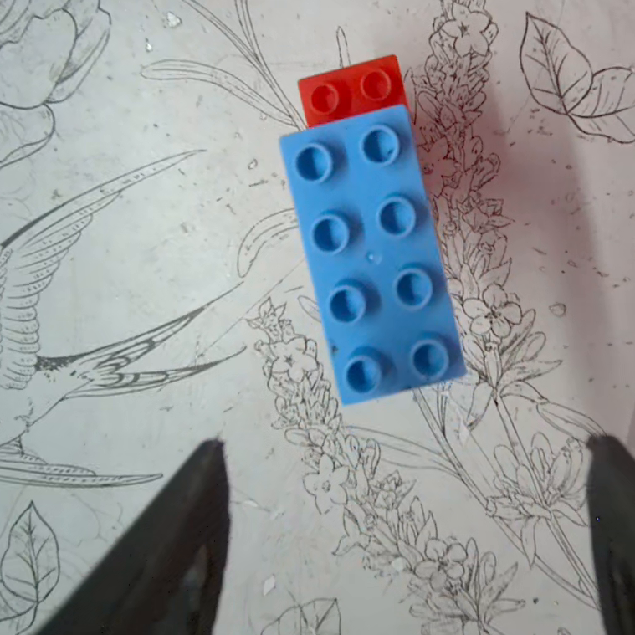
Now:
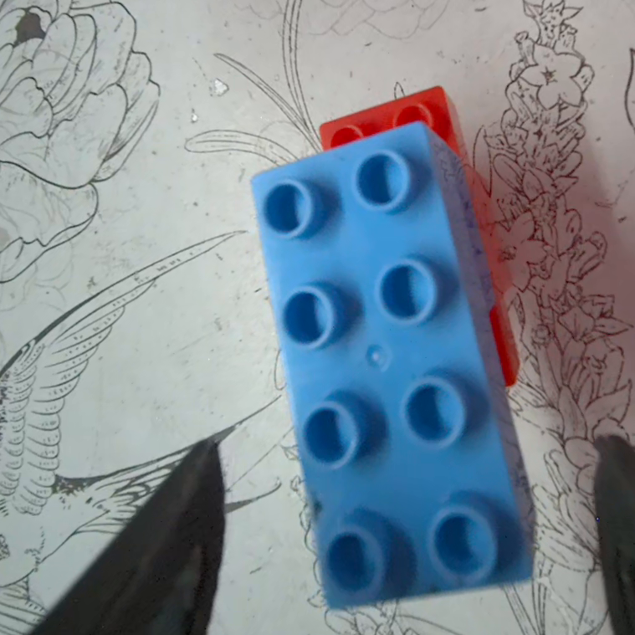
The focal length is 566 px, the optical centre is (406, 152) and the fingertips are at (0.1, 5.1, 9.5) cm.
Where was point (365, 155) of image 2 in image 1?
[367, 129]
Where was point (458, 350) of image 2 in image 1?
[427, 251]
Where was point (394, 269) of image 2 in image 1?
[388, 204]
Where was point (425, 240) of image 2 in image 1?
[407, 184]
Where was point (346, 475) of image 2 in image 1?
[355, 328]
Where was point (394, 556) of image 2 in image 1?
[385, 371]
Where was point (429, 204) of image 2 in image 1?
[409, 161]
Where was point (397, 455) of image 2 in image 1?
[387, 315]
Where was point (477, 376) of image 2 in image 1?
[438, 268]
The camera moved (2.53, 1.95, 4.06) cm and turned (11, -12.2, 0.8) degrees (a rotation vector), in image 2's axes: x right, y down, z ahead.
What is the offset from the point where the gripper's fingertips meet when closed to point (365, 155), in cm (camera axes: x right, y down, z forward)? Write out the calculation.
Same point in image 1: (367, 129)
Lens distortion: small
Corrected for the turn = (367, 129) rotated by (-11, 12.2, -0.8) degrees = (489, 239)
Disparity in x = 489 − 365 = 124 px
Pixels from centre = 489 − 406 = 83 px
Depth = (focal length × move right − pixels from centre × move ahead) ÷ disparity = (566 × 2.53 − 83 × 4.06) ÷ 124 = (1431.98 − 336.98) ÷ 124 = 1095 ÷ 124 = 8.8 cm
Right of the camera = (x − centre x) × depth ÷ focal length = (365 − 406) × 8.8 ÷ 566 = -0.6 cm
Down from the camera = (y − centre y) × depth ÷ focal length = (155 − 152) × 8.8 ÷ 566 = 0.0 cm
From the fingertips = (right, down, depth) − fingertips = (-0.6, 0.0, 8.8) − (0.1, 5.1, 9.5) = (-0.7, -5.1, -0.7) cm
If I closed now, would that point be between the fingertips? no
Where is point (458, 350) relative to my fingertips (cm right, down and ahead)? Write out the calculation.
Same point in image 1: (427, 251)
Lens distortion: small
Corrected for the turn = (427, 251) rotated by (-11, 12.2, -0.8) degrees = (558, 373)
Disparity in x = 558 − 458 = 100 px
Pixels from centre = 558 − 406 = 152 px
Depth = (focal length × move right − pixels from centre × move ahead) ÷ disparity = (566 × 2.53 − 152 × 4.06) ÷ 100 = (1431.98 − 617.12) ÷ 100 = 814.86 ÷ 100 = 8.1 cm
Right of the camera ≈ 0.8 cm
Down from the camera ≈ 2.6 cm
From the fingertips = (right, down, depth) − fingertips = (0.8, 2.6, 8.1) − (0.1, 5.1, 9.5) = (0.7, -2.5, -1.4) cm
If I closed now, would that point be between the fingertips? no
